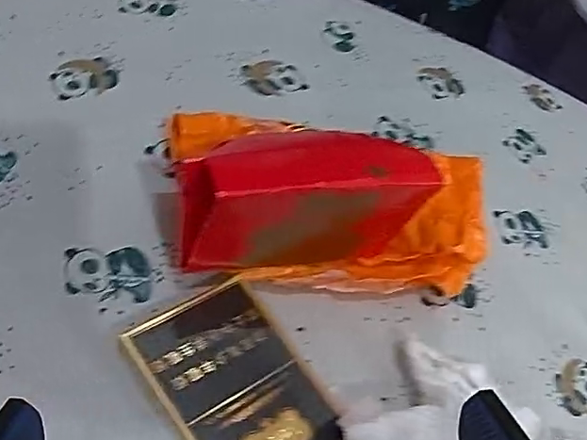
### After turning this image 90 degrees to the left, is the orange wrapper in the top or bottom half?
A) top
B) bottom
A

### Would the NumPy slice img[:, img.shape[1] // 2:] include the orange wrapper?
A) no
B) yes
B

